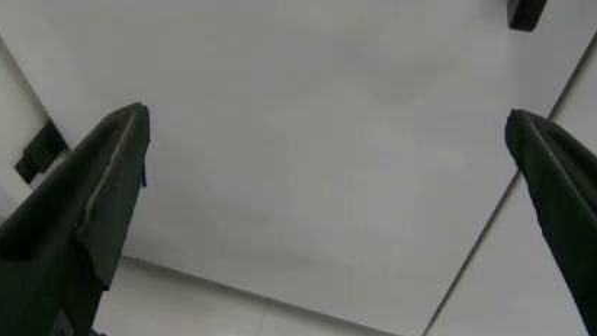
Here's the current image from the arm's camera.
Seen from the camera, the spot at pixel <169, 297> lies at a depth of 69.7cm.
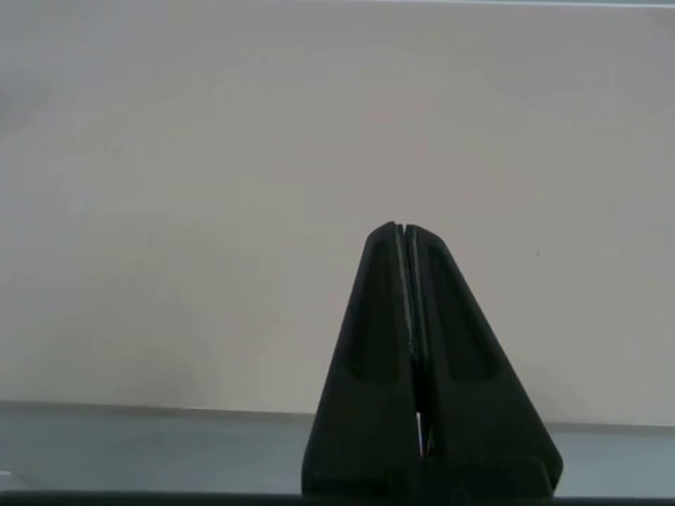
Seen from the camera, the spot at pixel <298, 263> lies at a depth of 32.7cm.
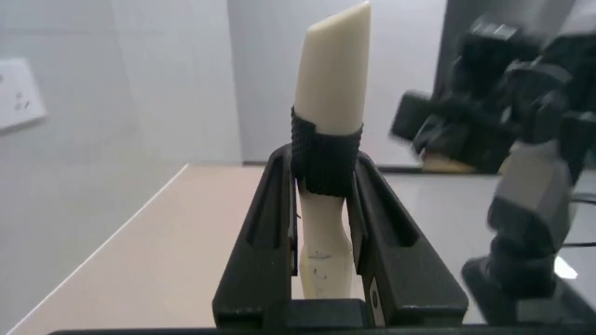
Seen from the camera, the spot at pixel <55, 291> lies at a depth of 44.9cm.
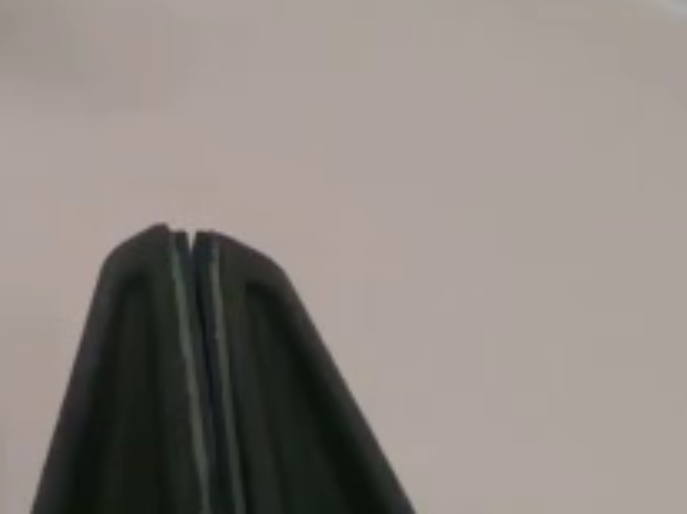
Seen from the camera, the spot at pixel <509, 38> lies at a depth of 50.2cm.
